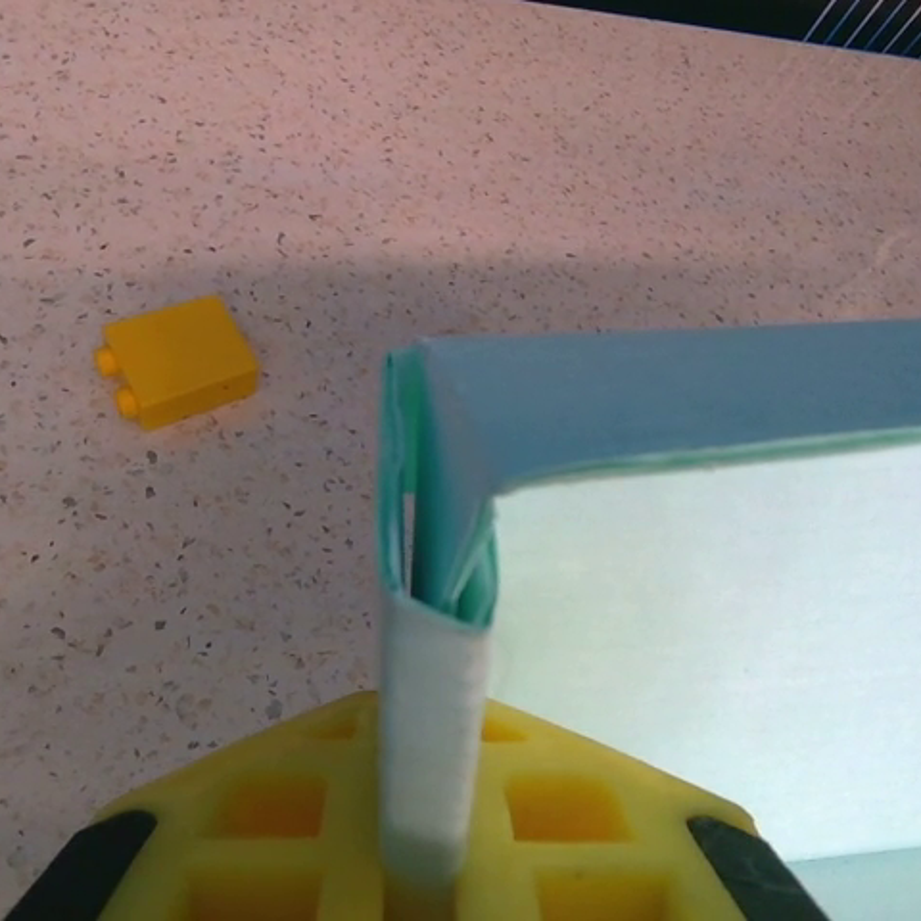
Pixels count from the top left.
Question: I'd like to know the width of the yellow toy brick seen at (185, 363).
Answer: 0.038m.

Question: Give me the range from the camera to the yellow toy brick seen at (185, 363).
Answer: 0.228m.

